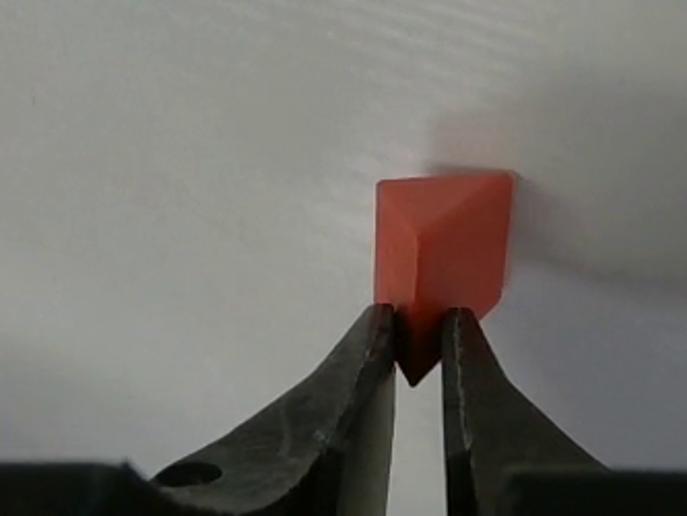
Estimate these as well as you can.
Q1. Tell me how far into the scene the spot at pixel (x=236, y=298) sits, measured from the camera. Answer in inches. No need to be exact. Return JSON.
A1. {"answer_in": 8}

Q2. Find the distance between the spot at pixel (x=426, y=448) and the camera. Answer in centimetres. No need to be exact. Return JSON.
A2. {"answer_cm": 8}

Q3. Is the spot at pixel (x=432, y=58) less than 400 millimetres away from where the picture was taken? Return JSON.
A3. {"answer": true}

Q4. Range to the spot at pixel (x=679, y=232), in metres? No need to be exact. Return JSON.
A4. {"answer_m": 0.15}

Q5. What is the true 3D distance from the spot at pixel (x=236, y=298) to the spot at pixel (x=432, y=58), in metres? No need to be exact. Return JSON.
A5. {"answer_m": 0.08}

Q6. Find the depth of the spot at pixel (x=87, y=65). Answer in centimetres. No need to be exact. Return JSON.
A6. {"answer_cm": 19}

